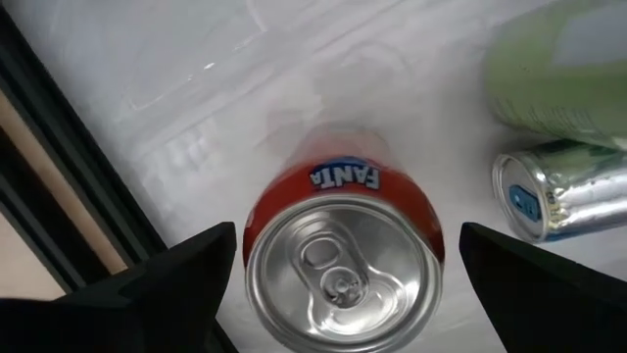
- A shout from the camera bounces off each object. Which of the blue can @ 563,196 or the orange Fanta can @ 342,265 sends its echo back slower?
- The blue can.
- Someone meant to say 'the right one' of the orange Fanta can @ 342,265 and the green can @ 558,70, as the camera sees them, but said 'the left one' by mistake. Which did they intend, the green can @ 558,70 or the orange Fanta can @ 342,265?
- The green can.
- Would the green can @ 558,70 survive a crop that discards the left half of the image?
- Yes.
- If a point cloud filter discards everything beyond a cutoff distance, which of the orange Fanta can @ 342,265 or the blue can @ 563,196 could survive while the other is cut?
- The orange Fanta can.
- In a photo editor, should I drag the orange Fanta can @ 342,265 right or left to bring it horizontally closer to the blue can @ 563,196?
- Right.
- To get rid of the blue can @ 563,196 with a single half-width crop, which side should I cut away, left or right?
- Right.
